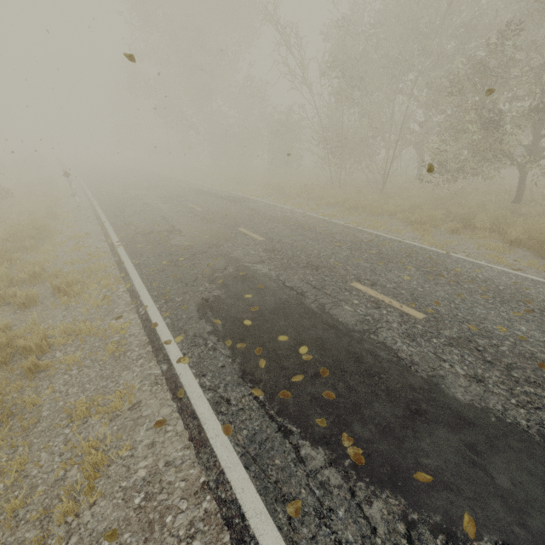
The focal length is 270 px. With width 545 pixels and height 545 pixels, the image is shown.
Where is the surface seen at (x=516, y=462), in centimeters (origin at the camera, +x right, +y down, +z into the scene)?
(225, 176, 252)

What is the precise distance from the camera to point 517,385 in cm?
328

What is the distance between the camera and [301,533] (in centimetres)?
216

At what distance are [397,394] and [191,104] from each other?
113 ft

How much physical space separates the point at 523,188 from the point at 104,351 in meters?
16.9

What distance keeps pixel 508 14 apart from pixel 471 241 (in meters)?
11.8

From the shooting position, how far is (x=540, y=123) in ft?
36.6

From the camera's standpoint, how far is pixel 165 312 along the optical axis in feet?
16.5

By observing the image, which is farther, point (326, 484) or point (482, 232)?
point (482, 232)

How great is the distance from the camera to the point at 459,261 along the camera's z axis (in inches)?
267

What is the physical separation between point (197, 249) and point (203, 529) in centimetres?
631

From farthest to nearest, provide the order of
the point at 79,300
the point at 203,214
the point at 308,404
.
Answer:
the point at 203,214 > the point at 79,300 > the point at 308,404

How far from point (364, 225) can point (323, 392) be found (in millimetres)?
8434

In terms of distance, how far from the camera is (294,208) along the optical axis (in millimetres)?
13250

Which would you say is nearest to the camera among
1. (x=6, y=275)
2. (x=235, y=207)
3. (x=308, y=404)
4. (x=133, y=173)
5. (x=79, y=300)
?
(x=308, y=404)

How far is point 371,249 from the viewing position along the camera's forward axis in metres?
7.46

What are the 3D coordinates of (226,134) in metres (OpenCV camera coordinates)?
(-4.97, -14.71, 29.16)

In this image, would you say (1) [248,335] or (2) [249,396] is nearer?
(2) [249,396]

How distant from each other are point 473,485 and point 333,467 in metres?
1.19

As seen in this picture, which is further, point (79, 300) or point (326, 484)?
point (79, 300)

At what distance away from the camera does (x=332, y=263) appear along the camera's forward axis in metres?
6.59

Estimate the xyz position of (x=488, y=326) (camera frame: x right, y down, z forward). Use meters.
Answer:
(3.41, 0.85, 4.30)

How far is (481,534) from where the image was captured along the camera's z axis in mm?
2094
